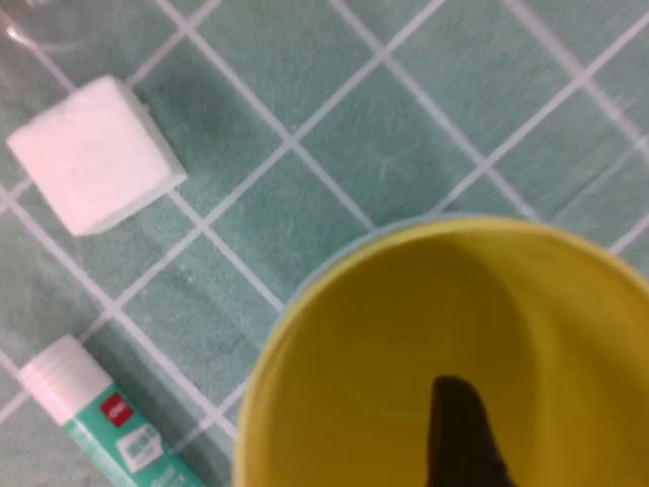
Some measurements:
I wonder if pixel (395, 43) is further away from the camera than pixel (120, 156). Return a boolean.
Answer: true
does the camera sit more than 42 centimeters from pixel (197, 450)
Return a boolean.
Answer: false
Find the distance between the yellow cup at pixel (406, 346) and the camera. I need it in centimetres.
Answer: That's 20.8 centimeters.
